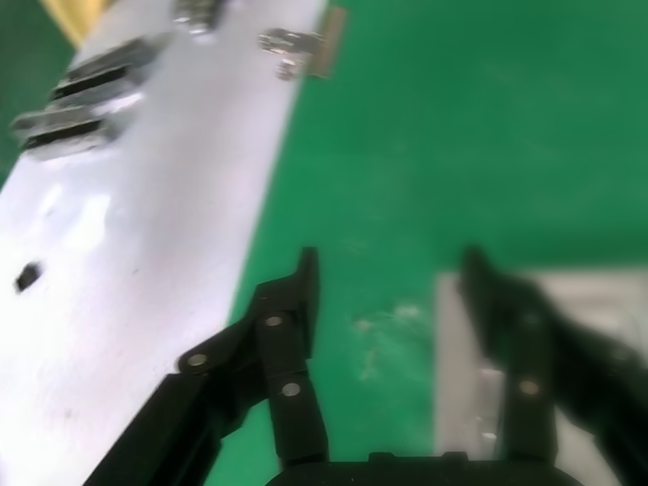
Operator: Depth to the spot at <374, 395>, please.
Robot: Somewhere near 9.0 inches.
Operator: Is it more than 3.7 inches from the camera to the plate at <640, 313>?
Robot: Yep.
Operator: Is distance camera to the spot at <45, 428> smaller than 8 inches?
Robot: Nope.
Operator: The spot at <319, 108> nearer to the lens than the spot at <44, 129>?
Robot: Yep.
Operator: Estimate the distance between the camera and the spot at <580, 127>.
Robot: Maybe 9.9 inches.
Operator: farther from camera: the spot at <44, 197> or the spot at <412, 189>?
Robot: The spot at <44, 197> is more distant.
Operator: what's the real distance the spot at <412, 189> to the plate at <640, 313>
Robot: Close to 5.5 inches.
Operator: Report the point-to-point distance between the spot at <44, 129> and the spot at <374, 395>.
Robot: approx 22.9 inches
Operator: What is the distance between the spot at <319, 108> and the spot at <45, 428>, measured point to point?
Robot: Roughly 15.3 inches in a straight line.
